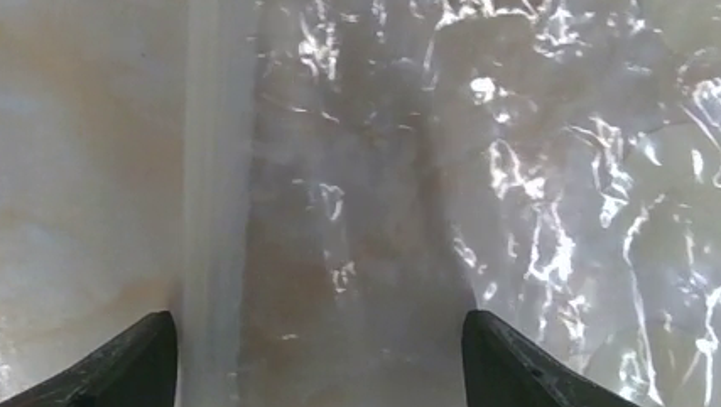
Work out how far the surface at (92, 254) is from the camera's viewpoint.
Answer: 0.145 m
Could you work out the distance between the surface at (433, 164) and the surface at (80, 210)?
Answer: 0.070 m
Along the viewing direction, how far away is the surface at (80, 210)?
Answer: 0.143 m
What distance is there between the surface at (416, 164) and the surface at (593, 7)?
Answer: 0.045 m
Could you estimate how far the surface at (433, 164) is from the camera?
Answer: 0.144 m
